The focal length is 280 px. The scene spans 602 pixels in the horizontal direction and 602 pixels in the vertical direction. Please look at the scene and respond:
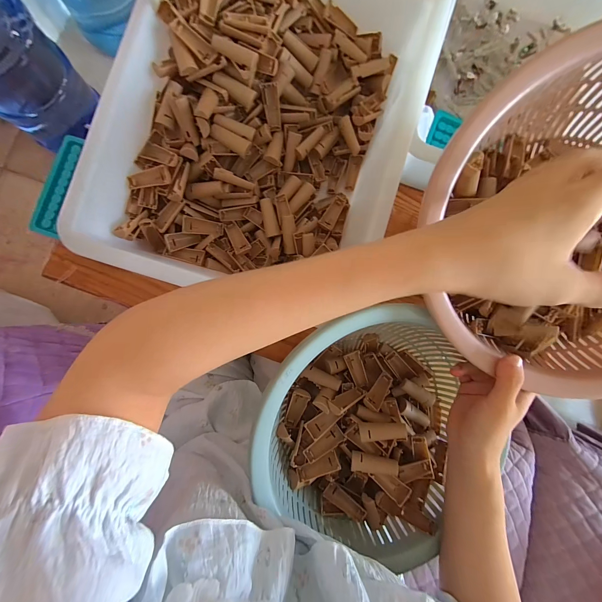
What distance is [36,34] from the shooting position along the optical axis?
632mm

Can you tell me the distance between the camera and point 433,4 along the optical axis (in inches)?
12.44

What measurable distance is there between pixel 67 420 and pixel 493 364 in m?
0.321

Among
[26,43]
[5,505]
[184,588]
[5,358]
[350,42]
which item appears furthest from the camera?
[26,43]

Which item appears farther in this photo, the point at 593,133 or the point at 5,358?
the point at 5,358

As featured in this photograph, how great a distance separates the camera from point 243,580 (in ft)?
0.613

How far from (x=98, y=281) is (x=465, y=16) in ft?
2.189

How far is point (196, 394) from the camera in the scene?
1.379 ft

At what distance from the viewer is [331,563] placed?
0.688 feet

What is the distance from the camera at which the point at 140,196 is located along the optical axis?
349 millimetres

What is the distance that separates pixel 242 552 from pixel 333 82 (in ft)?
1.667

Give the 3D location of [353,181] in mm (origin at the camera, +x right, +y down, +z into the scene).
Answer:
(77, -176, 417)

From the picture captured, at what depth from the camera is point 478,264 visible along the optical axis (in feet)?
0.461

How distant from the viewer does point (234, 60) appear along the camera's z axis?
1.036ft

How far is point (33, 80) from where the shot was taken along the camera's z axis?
2.232ft

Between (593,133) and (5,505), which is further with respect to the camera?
(593,133)

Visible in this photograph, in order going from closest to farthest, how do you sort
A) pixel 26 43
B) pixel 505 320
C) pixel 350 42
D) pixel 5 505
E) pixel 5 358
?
1. pixel 5 505
2. pixel 505 320
3. pixel 5 358
4. pixel 350 42
5. pixel 26 43

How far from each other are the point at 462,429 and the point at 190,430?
13.30 inches

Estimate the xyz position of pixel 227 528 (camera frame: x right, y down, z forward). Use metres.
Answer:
(-0.054, 0.168, 0.210)

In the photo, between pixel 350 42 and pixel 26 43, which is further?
pixel 26 43

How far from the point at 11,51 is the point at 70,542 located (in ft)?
3.250

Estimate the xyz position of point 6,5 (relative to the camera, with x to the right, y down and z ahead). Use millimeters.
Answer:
(-616, -619, 594)

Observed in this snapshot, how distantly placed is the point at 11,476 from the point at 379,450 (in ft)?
1.002
